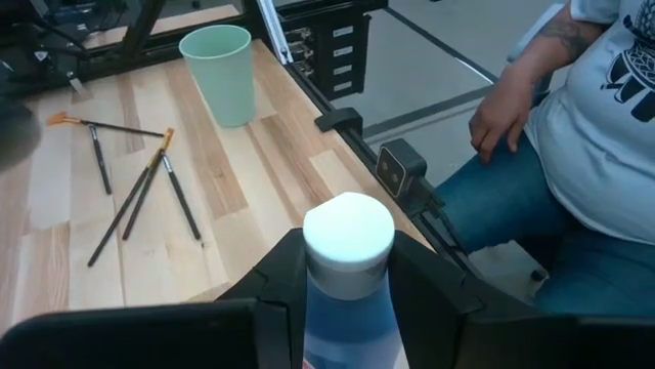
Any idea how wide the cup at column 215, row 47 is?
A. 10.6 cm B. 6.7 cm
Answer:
B
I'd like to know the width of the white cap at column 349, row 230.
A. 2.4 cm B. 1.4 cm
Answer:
A
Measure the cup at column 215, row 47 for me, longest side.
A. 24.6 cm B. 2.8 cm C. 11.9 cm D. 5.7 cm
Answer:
C
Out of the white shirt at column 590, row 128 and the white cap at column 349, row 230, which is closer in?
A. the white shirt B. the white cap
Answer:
B
